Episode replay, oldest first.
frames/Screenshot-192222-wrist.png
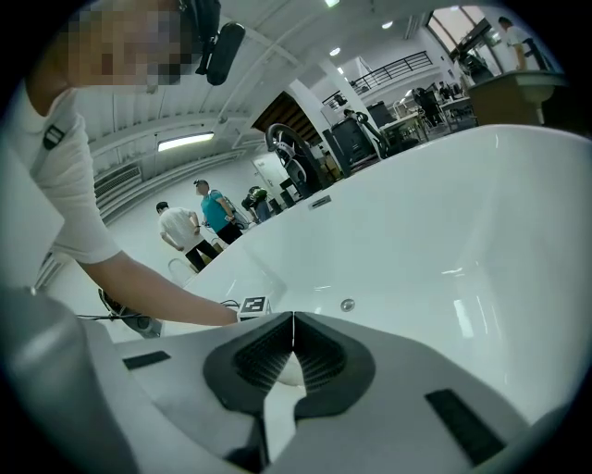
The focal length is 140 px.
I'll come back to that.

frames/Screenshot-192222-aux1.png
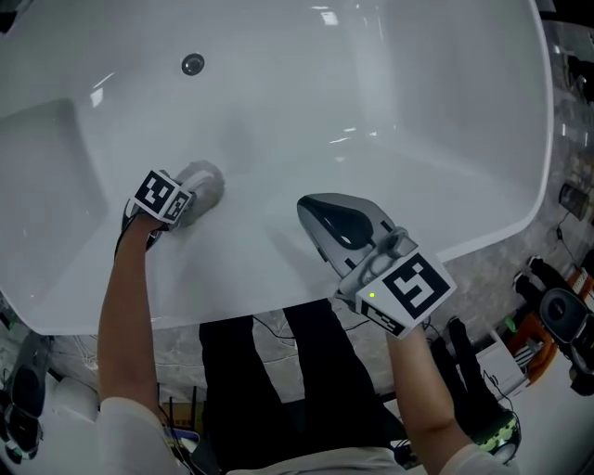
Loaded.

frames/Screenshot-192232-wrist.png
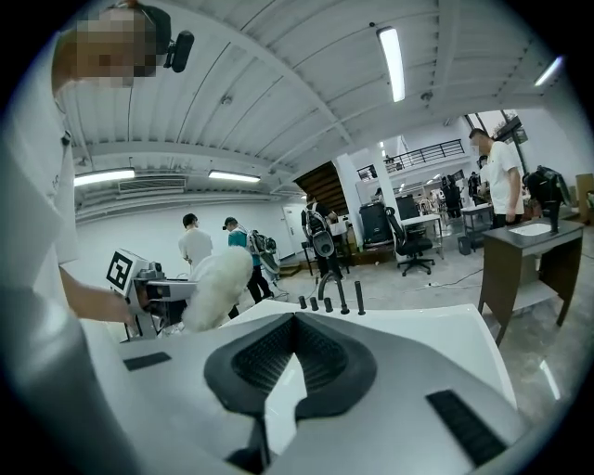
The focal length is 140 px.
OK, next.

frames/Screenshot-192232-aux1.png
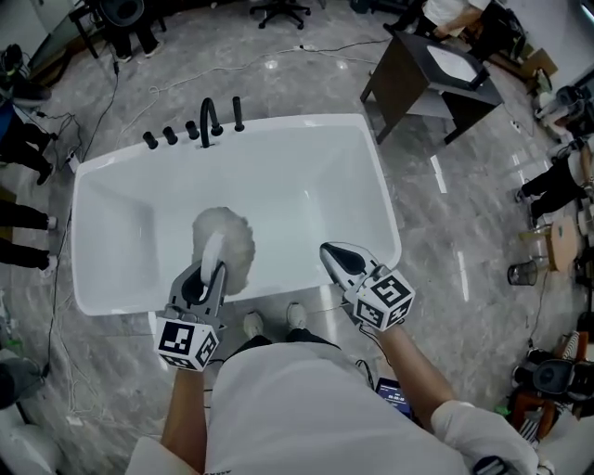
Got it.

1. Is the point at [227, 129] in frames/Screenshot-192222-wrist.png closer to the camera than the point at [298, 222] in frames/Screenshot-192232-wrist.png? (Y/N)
Y
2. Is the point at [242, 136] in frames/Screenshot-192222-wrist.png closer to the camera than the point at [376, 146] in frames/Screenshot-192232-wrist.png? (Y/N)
N
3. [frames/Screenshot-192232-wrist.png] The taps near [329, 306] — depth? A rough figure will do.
0.8 m
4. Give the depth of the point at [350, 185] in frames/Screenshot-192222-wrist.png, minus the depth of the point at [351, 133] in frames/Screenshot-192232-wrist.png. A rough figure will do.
-2.0 m
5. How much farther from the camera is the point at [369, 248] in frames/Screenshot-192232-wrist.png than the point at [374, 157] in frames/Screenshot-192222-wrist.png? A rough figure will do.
0.7 m
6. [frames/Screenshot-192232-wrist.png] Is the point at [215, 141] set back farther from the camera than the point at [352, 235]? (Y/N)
N
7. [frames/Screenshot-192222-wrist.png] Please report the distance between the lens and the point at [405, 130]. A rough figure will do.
1.5 m
